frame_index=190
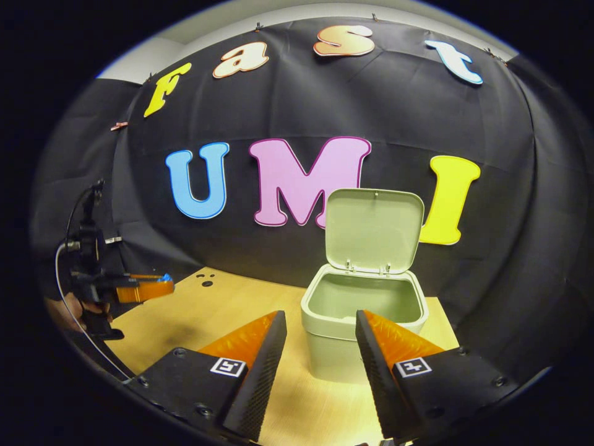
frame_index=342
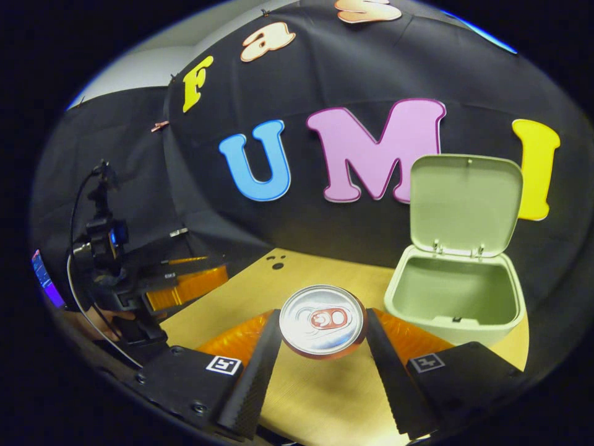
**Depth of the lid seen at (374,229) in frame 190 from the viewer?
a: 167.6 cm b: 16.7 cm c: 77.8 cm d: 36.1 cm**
d: 36.1 cm

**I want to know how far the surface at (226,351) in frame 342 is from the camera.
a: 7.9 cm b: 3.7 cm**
a: 7.9 cm

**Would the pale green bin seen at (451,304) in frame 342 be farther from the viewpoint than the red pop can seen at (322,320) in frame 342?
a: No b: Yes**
b: Yes

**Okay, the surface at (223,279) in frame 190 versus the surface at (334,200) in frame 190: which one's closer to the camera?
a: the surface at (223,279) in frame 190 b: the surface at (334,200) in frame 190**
b: the surface at (334,200) in frame 190

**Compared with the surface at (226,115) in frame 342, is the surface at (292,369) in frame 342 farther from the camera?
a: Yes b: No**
b: No

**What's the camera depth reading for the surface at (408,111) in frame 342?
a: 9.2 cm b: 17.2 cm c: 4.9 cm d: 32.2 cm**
d: 32.2 cm

